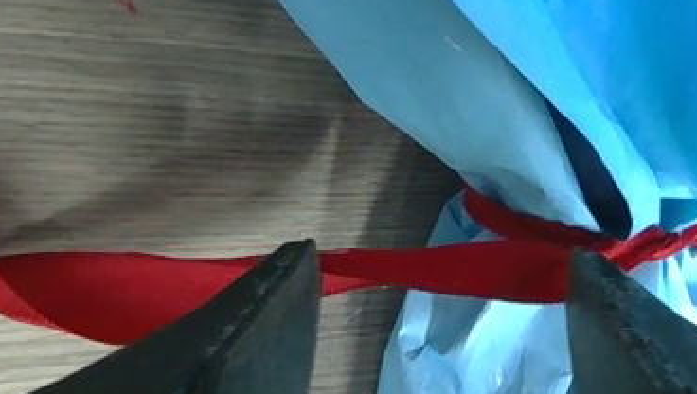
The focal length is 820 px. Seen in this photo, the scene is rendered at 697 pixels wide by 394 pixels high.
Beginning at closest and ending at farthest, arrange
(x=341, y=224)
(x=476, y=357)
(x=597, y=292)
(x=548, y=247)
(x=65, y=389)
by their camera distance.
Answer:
(x=65, y=389) → (x=597, y=292) → (x=548, y=247) → (x=476, y=357) → (x=341, y=224)

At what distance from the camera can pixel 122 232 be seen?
17.5 centimetres

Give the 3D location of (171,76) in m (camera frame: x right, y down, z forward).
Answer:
(-0.034, -0.024, 0.163)

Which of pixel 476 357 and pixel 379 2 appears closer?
pixel 379 2

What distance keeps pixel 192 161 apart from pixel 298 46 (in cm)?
3.2

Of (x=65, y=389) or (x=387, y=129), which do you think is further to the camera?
(x=387, y=129)

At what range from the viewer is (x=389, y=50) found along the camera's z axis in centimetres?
11.4

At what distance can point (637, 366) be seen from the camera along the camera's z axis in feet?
0.29

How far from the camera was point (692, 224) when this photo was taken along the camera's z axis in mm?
151

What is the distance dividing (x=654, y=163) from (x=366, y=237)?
8.4 centimetres

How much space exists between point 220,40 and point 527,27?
8.7 cm

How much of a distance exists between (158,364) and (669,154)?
0.286ft

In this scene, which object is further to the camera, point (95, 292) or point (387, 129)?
point (387, 129)

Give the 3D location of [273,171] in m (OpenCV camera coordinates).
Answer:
(-0.016, -0.006, 0.182)

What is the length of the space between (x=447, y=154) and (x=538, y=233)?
0.03 metres

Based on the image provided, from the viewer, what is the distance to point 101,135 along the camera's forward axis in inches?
6.45

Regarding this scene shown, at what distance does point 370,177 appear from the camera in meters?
0.19

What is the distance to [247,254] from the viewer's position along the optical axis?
19.0 cm

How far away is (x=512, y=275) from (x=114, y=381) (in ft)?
0.28

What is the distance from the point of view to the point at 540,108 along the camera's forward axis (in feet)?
0.40

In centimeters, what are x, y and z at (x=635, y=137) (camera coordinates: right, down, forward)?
(4.8, -1.0, 13.2)

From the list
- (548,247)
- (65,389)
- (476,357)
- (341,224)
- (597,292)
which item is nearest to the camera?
(65,389)

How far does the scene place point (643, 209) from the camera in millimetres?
138
